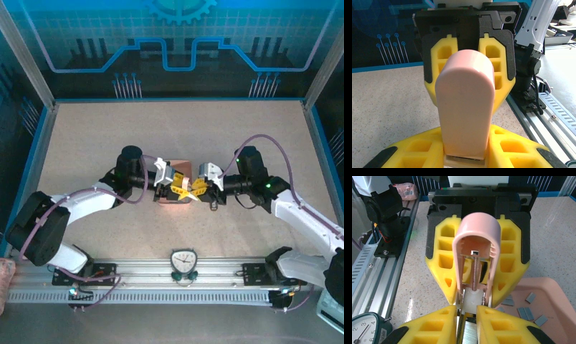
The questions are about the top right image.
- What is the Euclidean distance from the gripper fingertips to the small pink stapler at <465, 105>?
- About 0.052 metres
